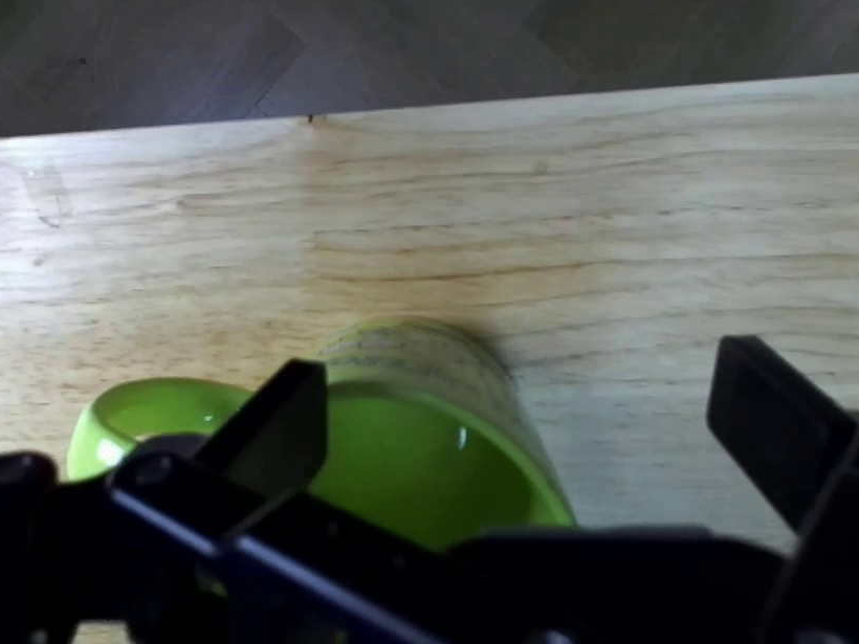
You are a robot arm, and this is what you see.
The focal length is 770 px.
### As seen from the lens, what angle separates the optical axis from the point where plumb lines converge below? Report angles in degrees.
9°

